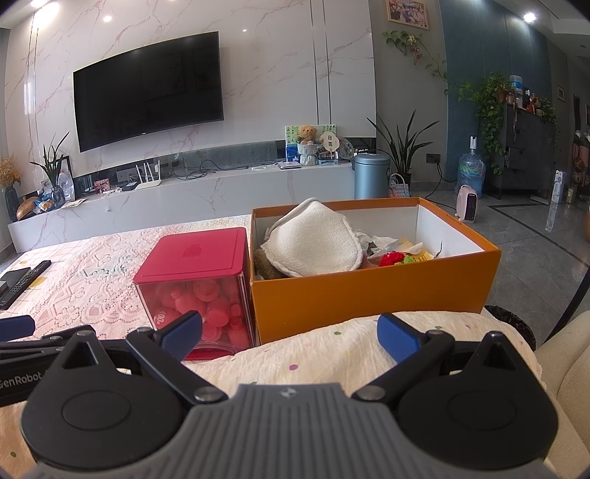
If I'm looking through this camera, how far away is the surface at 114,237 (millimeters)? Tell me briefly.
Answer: The camera is separated from the surface at 114,237 by 664 mm.
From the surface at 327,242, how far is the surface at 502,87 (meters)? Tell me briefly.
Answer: Taking depth into account, the surface at 327,242 and the surface at 502,87 are 2.784 m apart.
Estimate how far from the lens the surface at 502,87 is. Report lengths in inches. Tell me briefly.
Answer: The estimated depth of the surface at 502,87 from the camera is 66.0 in.
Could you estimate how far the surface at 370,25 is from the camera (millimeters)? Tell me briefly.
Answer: In this image, the depth of the surface at 370,25 is roughly 1591 mm.
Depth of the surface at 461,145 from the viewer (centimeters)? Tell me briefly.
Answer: The distance between the lens and the surface at 461,145 is 213.6 cm.
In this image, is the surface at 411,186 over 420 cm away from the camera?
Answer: nope
